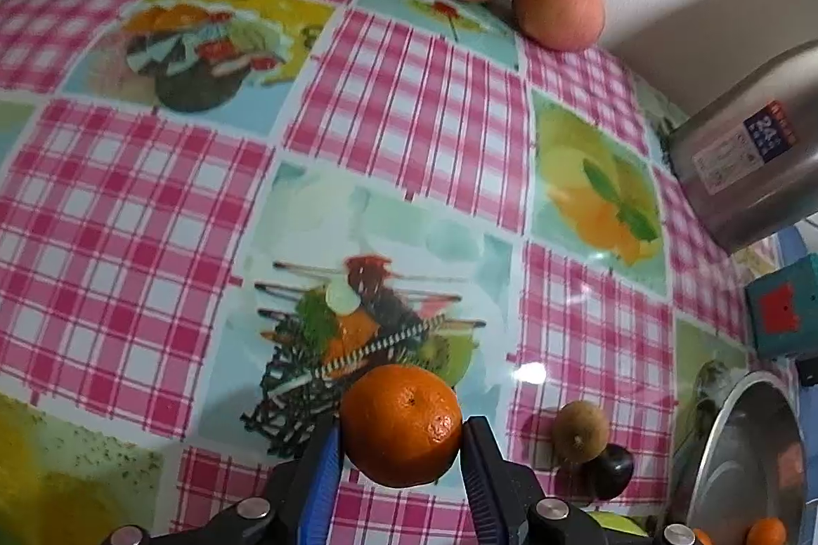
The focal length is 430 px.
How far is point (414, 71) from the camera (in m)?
0.214
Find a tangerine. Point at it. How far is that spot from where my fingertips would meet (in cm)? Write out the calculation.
Where the fingertips would meet: at (396, 425), depth ≈ 13.1 cm
Tangerine: at (403, 422), depth ≈ 11.5 cm
Ahead = object depth − fingertip depth = 11.5 − 13.1 = -1.6 cm
Right of the fingertips ≈ 0.2 cm
Down from the fingertips ≈ -0.5 cm
Distance = √(ahead² + right² + down²) = √((-1.6)² + 0.2² + (-0.5)²) = 1.7 cm
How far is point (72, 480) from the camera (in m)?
0.113
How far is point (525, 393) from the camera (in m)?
0.185
